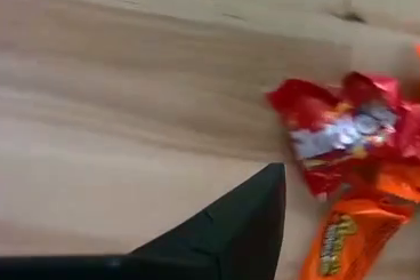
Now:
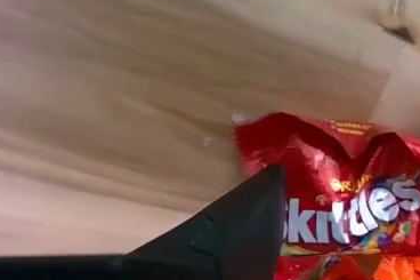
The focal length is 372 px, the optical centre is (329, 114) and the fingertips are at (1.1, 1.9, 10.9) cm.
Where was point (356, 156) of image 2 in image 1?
[340, 97]
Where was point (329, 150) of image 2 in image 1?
[322, 98]
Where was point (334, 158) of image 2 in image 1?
[326, 101]
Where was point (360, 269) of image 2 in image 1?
[363, 185]
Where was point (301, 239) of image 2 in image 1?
[314, 154]
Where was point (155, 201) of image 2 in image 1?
[227, 153]
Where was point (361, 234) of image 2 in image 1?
[350, 143]
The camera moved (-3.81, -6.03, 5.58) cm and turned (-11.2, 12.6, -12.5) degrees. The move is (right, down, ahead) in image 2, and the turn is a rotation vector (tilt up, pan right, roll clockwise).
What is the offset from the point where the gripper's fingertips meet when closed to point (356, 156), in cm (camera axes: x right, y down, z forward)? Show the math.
Same point in image 1: (340, 97)
Lens distortion: small
Without the rotation = (340, 97) rotated by (11.2, -12.6, 12.5) degrees = (269, 16)
Parallax in y = 16 - 156 = -140 px
Pixels from centre = 16 - 114 = -98 px
Depth = (focal length * move down - pixels from centre * move ahead) / parallax = (372 * (-6.03) - (-98) * 5.58) / (-140) = (-2243.16 - (-546.84)) / (-140) = -1696.32 / (-140) = 12.1 cm
Right of the camera = (x - centre x) * depth / focal length = (356 - 329) * 12.1 / 372 = 0.9 cm
Down from the camera = (y - centre y) * depth / focal length = (156 - 114) * 12.1 / 372 = 1.4 cm
Offset = (right, down, depth) - fingertips = (0.9, 1.4, 12.1) - (1.1, 1.9, 10.9) = (-0.2, -0.5, 1.2) cm
Between the fingers? maybe
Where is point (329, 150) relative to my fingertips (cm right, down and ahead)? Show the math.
Same point in image 1: (322, 98)
Lens distortion: small
Without the rotation = (322, 98) rotated by (11.2, -12.6, 12.5) degrees = (250, 12)
Parallax in y = 12 - 150 = -138 px
Pixels from centre = 12 - 114 = -102 px
Depth = (focal length * move down - pixels from centre * move ahead) / parallax = (372 * (-6.03) - (-102) * 5.58) / (-138) = (-2243.16 - (-569.16)) / (-138) = -1674 / (-138) = 12.1 cm
Right of the camera = (x - centre x) * depth / focal length = (329 - 329) * 12.1 / 372 = 0.0 cm
Down from the camera = (y - centre y) * depth / focal length = (150 - 114) * 12.1 / 372 = 1.2 cm
Offset = (right, down, depth) - fingertips = (0.0, 1.2, 12.1) - (1.1, 1.9, 10.9) = (-1.1, -0.7, 1.2) cm
Between the fingers? maybe
